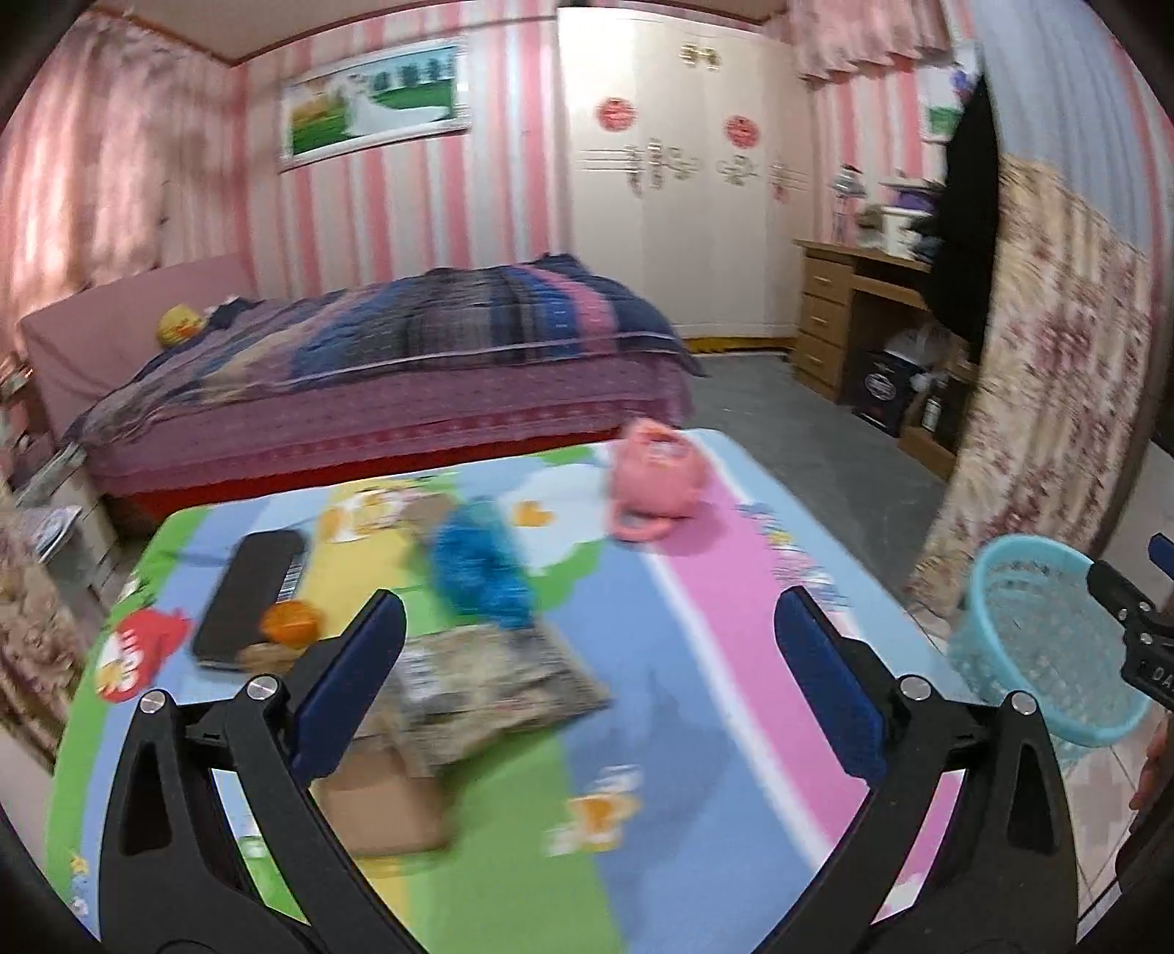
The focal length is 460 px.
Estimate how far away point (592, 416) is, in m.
1.13
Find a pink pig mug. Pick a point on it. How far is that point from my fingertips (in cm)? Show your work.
Where the fingertips would meet: pixel (586, 585), depth: about 13.1 cm
Pink pig mug: pixel (658, 468), depth: about 35.3 cm
Ahead = object depth - fingertip depth = 35.3 - 13.1 = 22.2 cm
Right of the fingertips: about 5.6 cm
Down from the fingertips: about -3.4 cm
Distance = sqrt(ahead^2 + right^2 + down^2) = sqrt(22.2^2 + 5.6^2 + (-3.4)^2) = 23.1 cm
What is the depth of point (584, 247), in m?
2.19
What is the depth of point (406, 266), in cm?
258.3
